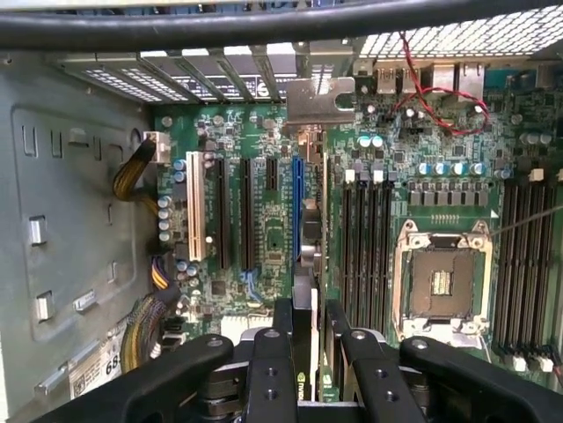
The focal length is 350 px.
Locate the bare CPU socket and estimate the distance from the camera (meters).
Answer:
[440, 278], 0.275 meters

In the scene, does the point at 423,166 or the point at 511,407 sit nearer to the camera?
the point at 511,407

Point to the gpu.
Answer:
(308, 264)

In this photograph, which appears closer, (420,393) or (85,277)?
(420,393)

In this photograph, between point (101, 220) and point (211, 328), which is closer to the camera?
point (101, 220)

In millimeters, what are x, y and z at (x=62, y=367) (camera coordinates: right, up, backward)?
(-117, -81, -184)

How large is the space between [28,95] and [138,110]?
0.358 feet

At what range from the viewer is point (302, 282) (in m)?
0.15

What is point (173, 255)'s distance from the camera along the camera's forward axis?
0.926 feet

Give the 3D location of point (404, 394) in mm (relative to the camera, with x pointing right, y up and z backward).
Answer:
(27, -40, -76)

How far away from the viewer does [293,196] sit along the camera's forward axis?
0.27 m

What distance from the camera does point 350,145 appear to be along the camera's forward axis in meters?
0.27

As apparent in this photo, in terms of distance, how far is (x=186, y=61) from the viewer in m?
0.17

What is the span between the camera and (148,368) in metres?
0.09

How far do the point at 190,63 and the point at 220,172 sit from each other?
10.4 cm

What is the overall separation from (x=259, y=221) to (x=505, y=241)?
0.628 ft

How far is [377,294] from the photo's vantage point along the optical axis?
0.28 meters

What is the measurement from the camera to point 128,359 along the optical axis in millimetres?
214

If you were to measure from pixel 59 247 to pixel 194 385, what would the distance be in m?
0.13
